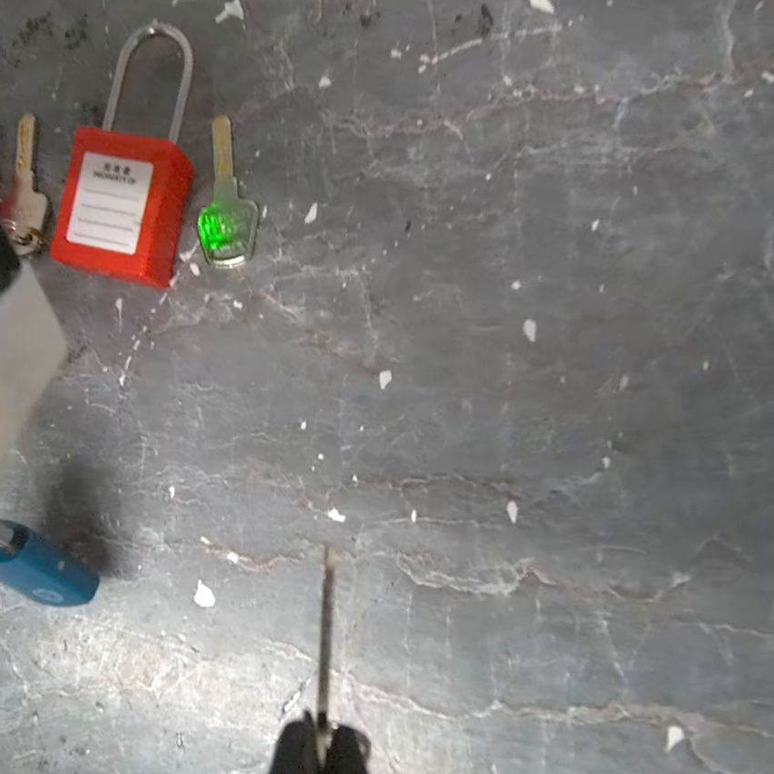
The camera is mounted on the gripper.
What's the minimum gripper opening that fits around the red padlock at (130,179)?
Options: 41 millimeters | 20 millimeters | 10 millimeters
41 millimeters
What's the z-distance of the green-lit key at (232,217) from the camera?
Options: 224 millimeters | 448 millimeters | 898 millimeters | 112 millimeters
224 millimeters
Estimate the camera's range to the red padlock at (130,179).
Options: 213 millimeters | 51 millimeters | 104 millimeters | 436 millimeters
213 millimeters
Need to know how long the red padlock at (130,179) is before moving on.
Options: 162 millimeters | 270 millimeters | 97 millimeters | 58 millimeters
97 millimeters
